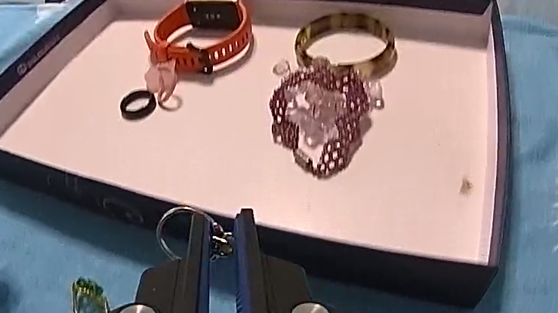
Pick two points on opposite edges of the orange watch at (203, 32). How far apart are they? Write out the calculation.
Physical size ~ 6.9 cm
Edge pixels: (160, 62), (244, 5)
Size in pixels = sqrt((244 - 160)**2 + (62 - 5)**2) = 102 px
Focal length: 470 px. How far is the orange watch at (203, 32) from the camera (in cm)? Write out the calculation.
Depth = focal length * physical size / size in pixels = 470 * 6.9 / 102 = 31.8 cm
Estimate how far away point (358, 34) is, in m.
0.290
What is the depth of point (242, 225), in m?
0.114
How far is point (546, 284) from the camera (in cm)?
14.1
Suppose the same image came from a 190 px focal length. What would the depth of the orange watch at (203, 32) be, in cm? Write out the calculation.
Depth = focal length * physical size / size in pixels = 190 * 6.9 / 102 = 12.9 cm
